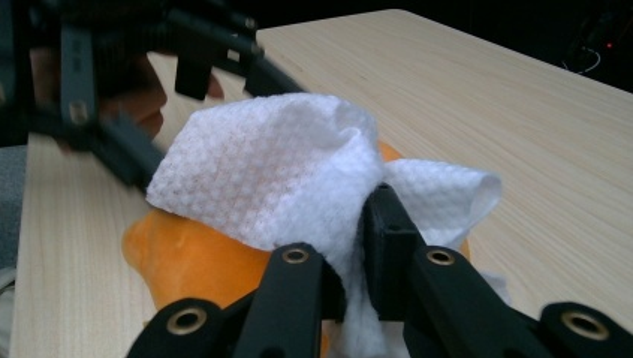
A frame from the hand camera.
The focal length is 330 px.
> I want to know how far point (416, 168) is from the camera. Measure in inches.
4.1in
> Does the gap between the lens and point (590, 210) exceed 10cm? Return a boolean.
true
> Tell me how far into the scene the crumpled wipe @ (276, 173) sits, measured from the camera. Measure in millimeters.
90mm
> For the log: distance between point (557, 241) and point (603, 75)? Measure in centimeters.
183.4cm
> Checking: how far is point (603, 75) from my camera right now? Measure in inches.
59.7in
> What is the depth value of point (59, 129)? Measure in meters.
0.112m
